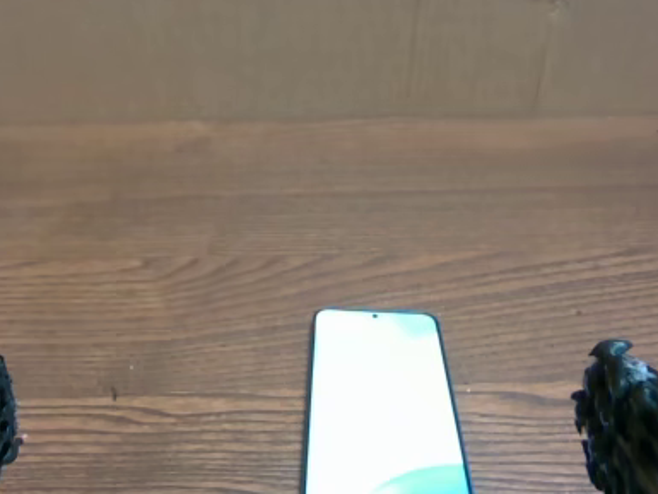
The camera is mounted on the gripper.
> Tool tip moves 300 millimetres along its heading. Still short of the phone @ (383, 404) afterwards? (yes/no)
no
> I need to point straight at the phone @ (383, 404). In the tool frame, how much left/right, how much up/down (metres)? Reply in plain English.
The sideways and vertical offset from the gripper's axis to the phone @ (383, 404) is 0.052 metres to the right and 0.152 metres down.
